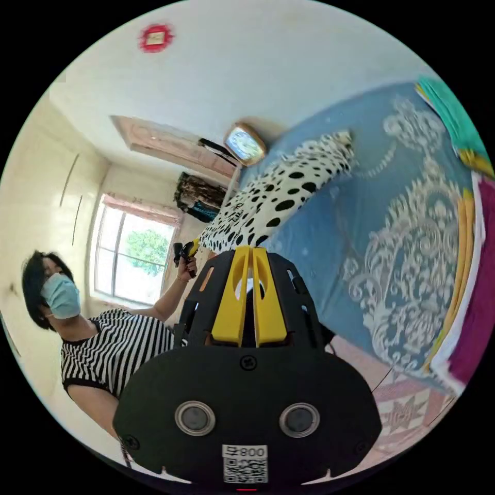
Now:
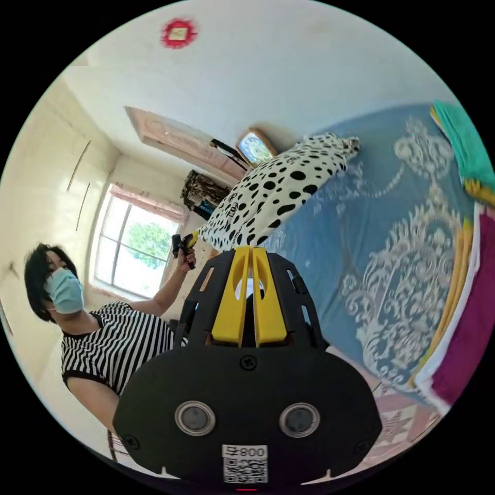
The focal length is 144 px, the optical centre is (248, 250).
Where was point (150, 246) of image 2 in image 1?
[148, 253]
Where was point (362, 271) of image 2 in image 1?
[363, 254]
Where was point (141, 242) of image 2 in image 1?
[139, 250]
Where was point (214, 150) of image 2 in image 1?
[202, 150]
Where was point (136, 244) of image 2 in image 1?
[134, 252]
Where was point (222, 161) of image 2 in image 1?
[212, 160]
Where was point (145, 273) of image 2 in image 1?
[145, 281]
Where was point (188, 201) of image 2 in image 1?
[181, 204]
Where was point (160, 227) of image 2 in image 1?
[156, 233]
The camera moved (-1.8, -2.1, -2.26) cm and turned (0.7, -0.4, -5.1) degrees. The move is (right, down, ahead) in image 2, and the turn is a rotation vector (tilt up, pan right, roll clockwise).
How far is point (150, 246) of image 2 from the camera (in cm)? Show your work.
Same point in image 1: (148, 253)
Lens distortion: too large to triangulate
Estimated depth ~ 344.6 cm
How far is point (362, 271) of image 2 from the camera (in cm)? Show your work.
Same point in image 1: (363, 254)
Lens distortion: too large to triangulate
Estimated depth ~ 35.3 cm
